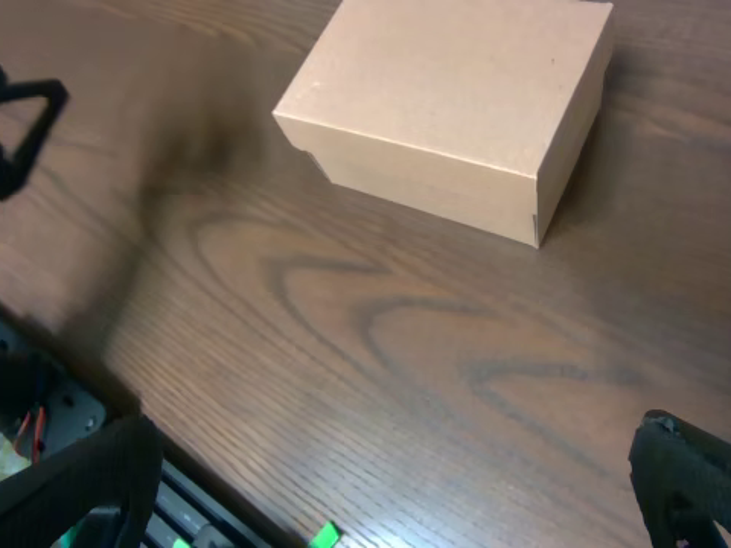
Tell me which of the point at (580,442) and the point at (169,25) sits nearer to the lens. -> the point at (580,442)
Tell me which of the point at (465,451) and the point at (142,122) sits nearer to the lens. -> the point at (465,451)
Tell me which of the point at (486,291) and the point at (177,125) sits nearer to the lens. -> the point at (486,291)
